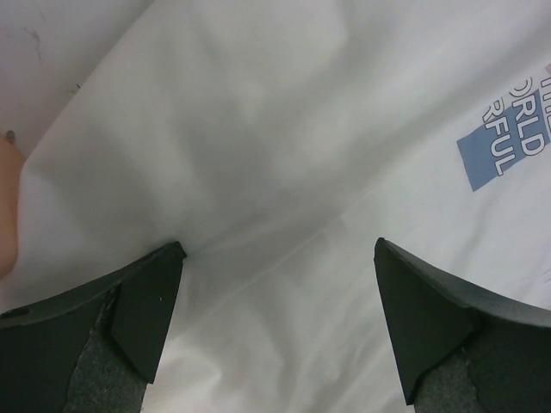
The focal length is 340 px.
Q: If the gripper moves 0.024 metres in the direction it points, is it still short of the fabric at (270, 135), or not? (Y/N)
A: Y
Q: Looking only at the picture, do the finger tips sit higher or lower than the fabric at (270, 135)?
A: lower
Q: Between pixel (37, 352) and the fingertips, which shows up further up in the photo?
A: the fingertips
